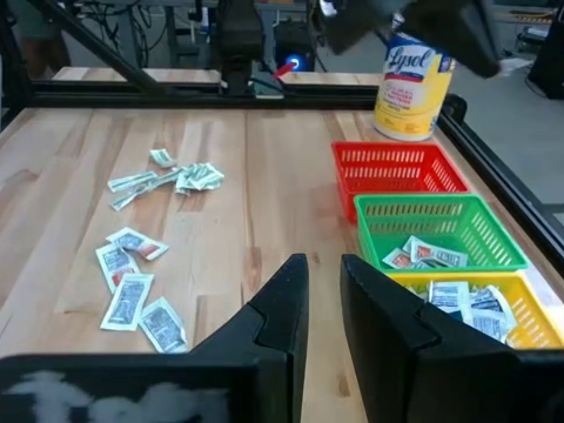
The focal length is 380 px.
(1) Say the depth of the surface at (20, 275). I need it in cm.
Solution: Its depth is about 39.2 cm.
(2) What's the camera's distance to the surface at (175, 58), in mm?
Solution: About 2619 mm from the camera.
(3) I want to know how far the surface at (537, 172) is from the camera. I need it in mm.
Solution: It's roughly 2195 mm from the lens.
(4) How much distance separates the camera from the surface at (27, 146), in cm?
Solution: 57.5 cm, roughly.
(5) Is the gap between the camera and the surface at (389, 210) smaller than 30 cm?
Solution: no
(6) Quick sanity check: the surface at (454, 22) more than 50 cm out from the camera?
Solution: no
